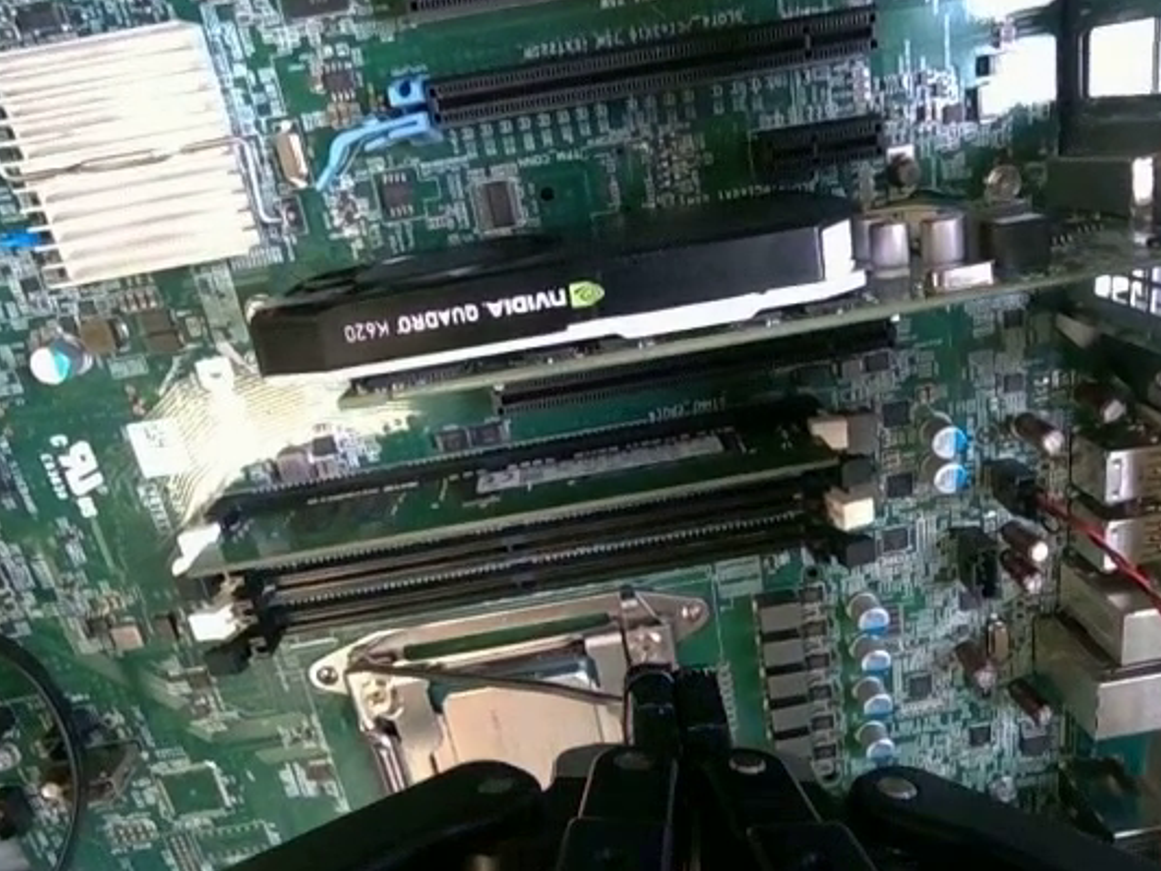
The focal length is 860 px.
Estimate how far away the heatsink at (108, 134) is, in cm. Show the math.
Physical size ≈ 4.4 cm
Edges: (91, 38), (135, 274)
Size in the image = √((135 - 91)² + (274 - 38)²) = 240 px
Distance from the camera = focal length × physical size / size in the image = 860 × 4.4 / 240 = 15.8 cm
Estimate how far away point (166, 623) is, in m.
0.211
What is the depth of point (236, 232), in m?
0.171
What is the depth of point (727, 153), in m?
0.183
